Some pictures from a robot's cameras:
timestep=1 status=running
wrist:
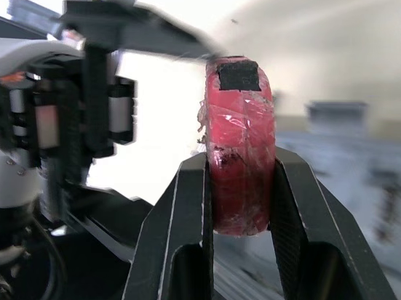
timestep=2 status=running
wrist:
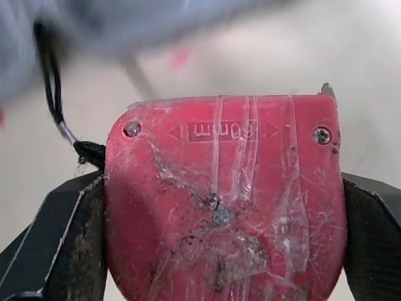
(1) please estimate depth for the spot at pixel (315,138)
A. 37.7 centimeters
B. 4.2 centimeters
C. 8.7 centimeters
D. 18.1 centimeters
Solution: C
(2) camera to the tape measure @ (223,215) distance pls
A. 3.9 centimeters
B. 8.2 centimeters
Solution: B
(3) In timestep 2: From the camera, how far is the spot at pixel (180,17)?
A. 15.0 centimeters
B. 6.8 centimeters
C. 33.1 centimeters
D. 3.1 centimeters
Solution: A
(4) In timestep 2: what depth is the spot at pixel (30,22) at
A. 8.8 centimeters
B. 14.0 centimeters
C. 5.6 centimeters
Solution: B
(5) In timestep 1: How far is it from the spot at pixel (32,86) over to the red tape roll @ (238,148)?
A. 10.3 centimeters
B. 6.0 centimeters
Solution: A
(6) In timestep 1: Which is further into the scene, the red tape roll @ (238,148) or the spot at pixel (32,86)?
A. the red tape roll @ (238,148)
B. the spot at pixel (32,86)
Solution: B
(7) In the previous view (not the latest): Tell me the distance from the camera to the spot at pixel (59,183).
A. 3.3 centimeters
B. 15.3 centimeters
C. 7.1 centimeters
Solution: B
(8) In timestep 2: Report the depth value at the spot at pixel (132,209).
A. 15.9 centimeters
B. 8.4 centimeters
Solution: B
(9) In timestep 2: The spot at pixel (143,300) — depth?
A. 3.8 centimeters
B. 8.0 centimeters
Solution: B
